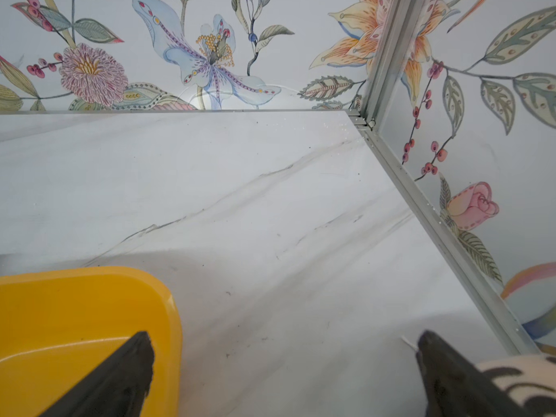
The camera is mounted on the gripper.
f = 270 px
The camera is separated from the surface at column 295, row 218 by 29 cm.
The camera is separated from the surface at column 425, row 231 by 30 cm.
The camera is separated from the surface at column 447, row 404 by 8 cm.
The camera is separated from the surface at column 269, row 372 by 20 cm.
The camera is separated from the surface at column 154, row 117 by 40 cm.
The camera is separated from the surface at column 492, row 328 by 24 cm.
